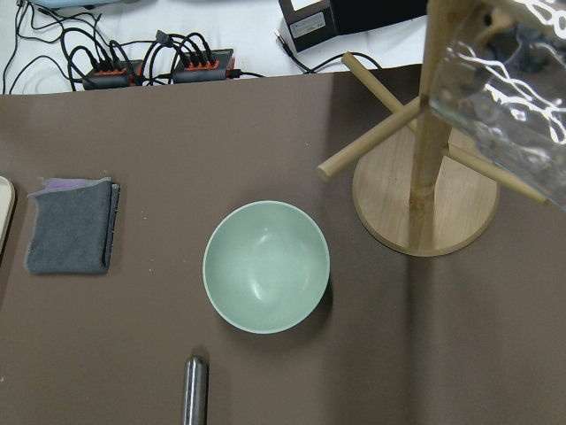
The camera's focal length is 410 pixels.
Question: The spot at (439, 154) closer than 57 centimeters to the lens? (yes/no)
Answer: Yes

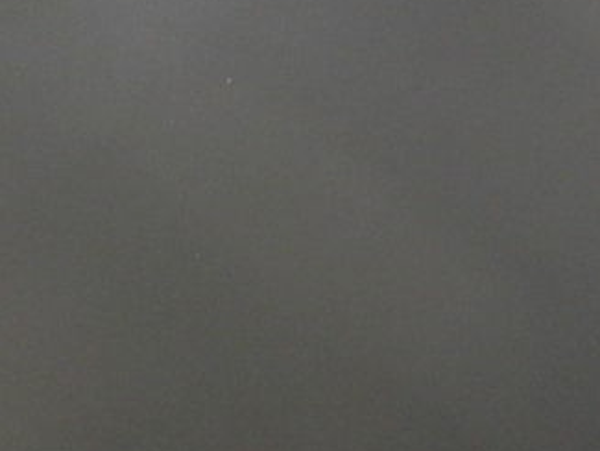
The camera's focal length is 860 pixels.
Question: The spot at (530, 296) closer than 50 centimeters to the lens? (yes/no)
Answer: Yes

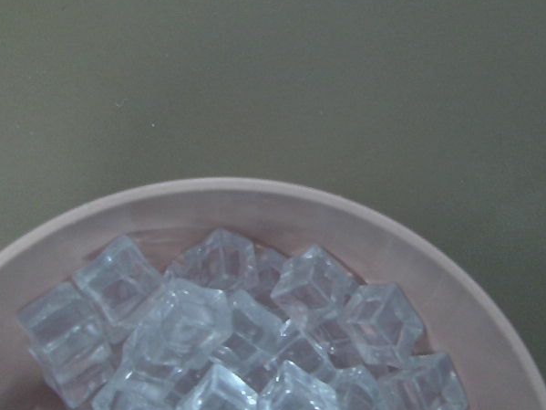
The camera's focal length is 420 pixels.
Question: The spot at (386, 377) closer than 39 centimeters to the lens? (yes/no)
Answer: Yes

